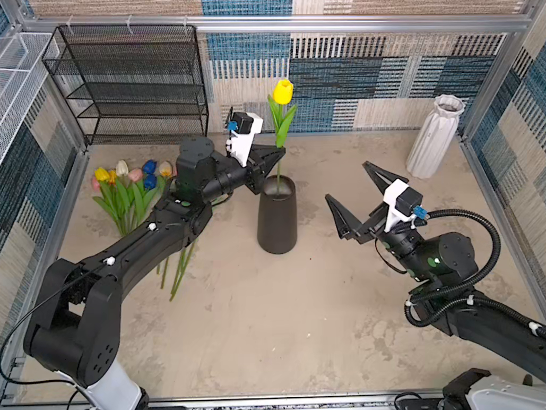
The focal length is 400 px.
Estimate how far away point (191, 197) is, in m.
0.691
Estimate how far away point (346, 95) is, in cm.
119.6
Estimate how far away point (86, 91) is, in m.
1.123
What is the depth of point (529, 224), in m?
1.015
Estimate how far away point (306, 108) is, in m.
1.227
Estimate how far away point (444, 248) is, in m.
0.583
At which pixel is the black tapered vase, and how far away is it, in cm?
(277, 219), 94.2 cm
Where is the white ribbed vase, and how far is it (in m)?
(429, 150), 1.046 m
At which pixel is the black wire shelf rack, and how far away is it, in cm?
(121, 84), 112.2 cm
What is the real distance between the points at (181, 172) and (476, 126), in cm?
100.2
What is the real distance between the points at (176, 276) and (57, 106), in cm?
60.1
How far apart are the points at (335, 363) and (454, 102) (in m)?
0.673
